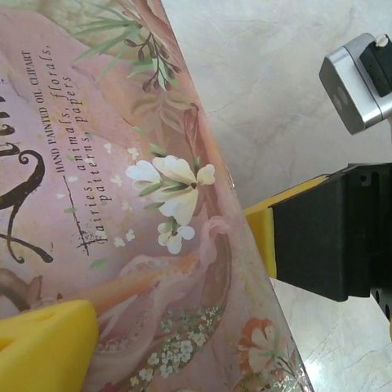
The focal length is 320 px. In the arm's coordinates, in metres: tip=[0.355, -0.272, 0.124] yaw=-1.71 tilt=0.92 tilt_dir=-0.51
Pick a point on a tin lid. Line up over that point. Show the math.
Tin lid: pixel (107, 204)
Going straight down, the gripper lands at: (218, 319)
Offset right in the image ≈ -0.040 m
Offset up in the image ≈ 0.036 m
Image right, in the arm's axes = (cos(yaw), sin(yaw)) = (cos(-1.71), sin(-1.71)) = (-0.139, -0.990)
Image up, in the arm's axes = (-sin(yaw), cos(yaw)) = (0.990, -0.139)
Move = offset right * image right + offset up * image up = -0.040 * (-0.139, -0.990) + 0.036 * (0.990, -0.139) = (0.041, 0.035) m
Target = tip + move = (0.355, -0.272) + (0.041, 0.035) = (0.396, -0.237) m
Length of the move = sqrt(0.041^2 + 0.035^2) = 0.054 m
Lined up before the move (within 0.02 m)? 0.054 >= 0.02, so no
